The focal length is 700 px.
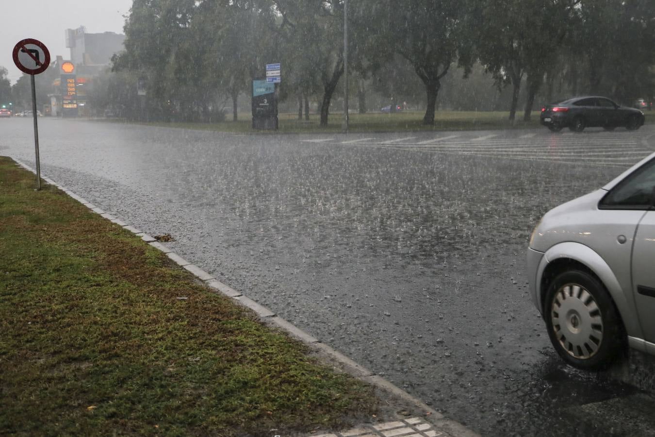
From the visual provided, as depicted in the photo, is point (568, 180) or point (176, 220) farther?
point (568, 180)

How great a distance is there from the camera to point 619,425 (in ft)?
11.2

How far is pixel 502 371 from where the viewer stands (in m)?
4.20

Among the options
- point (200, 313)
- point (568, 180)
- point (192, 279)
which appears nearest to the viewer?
point (200, 313)

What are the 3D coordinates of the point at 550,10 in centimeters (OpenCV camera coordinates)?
(1241, -1152, 3912)

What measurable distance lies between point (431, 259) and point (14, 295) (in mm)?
3840

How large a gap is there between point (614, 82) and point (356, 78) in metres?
19.1

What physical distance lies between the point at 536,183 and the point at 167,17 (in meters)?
48.5

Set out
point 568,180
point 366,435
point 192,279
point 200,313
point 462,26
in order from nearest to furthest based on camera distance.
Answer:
point 366,435
point 200,313
point 192,279
point 568,180
point 462,26

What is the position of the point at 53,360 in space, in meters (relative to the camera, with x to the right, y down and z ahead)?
(-1.62, 0.84, 4.16)

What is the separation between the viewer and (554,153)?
65.6ft

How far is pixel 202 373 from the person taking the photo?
13.1 ft

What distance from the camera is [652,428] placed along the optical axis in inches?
132

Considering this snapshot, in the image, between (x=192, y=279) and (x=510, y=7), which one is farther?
(x=510, y=7)

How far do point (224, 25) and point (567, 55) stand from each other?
24572 millimetres

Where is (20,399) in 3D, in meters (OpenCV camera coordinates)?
(-1.57, 0.93, 3.62)

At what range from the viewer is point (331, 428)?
3.36 m

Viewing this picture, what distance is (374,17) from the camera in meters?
36.8

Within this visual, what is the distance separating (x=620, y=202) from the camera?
3.99m

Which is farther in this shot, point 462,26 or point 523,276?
point 462,26

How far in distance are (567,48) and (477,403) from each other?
4671 centimetres

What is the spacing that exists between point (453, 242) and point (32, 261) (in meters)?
4.39

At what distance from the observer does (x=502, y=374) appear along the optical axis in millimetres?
4145
